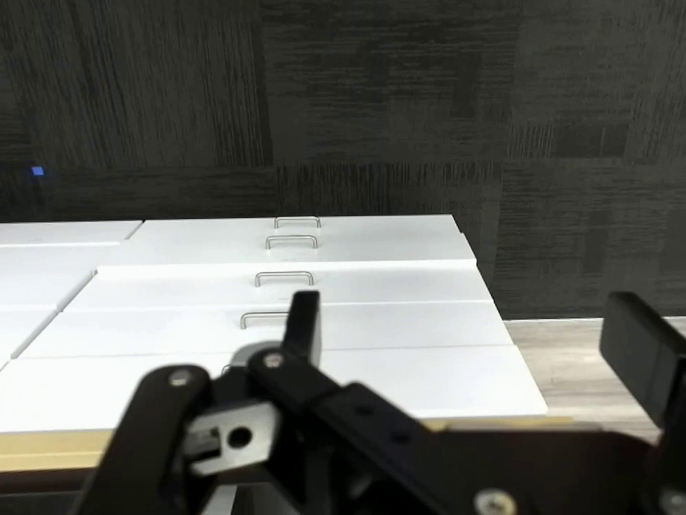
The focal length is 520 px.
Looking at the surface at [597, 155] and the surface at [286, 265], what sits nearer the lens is the surface at [286, 265].
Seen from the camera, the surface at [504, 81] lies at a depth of 1.25 m.
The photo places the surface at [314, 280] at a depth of 1.02 m.
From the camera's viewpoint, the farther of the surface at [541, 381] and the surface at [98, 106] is the surface at [541, 381].
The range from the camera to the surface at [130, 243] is 1.20 m.
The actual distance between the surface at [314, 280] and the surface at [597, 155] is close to 0.84 m.
